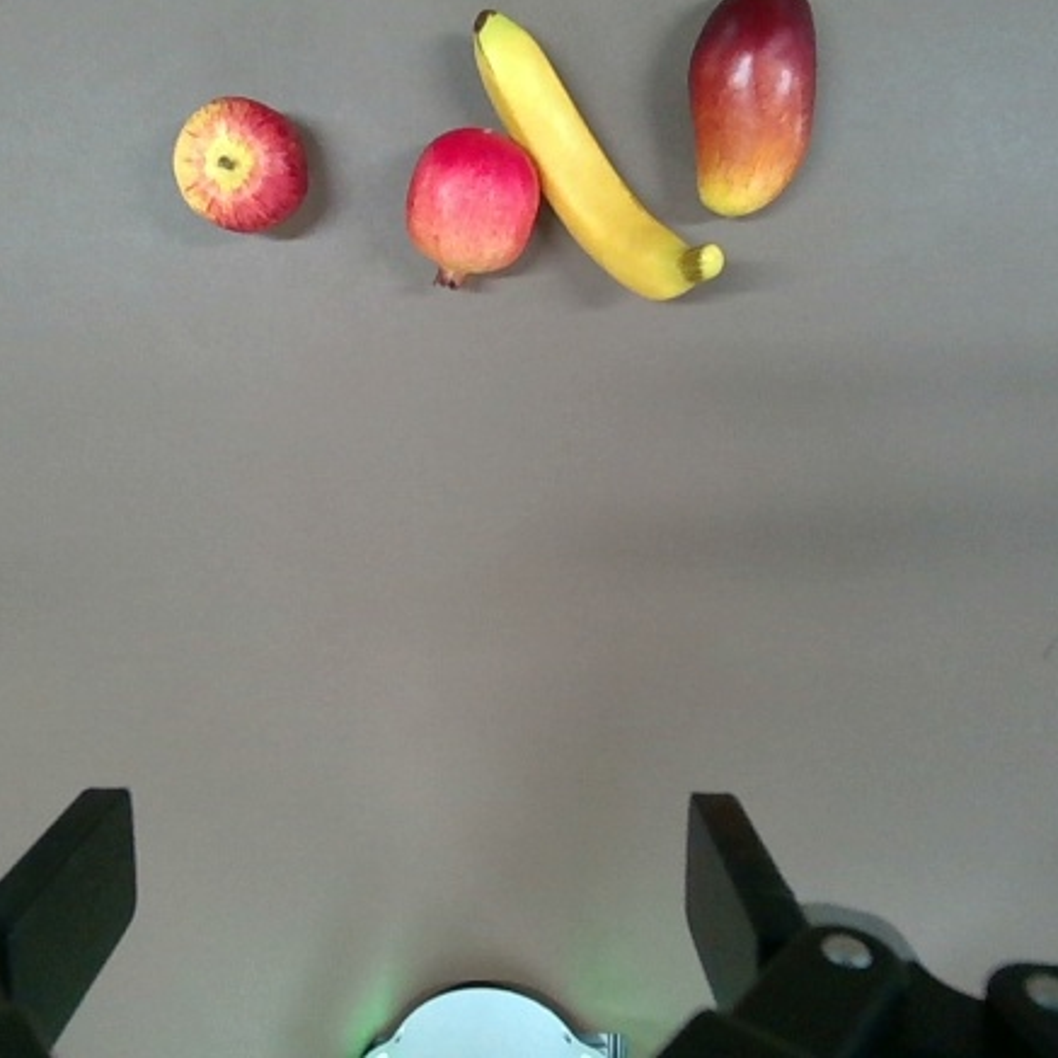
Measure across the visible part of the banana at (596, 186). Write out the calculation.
True size ≈ 17.5 cm
Edge pixels: (475, 49), (688, 290)
Size in pixels = √((688 − 475)² + (290 − 49)²) = 322 px
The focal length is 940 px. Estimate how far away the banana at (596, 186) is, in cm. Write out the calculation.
Distance = focal length × true size / size in pixels = 940 × 17.5 / 322 = 51.1 cm
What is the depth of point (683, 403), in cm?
58.6
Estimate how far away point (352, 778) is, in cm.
66.1
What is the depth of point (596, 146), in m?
0.53
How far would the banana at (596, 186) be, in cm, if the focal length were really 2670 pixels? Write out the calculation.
Distance = focal length × true size / size in pixels = 2670 × 17.5 / 322 = 145.1 cm
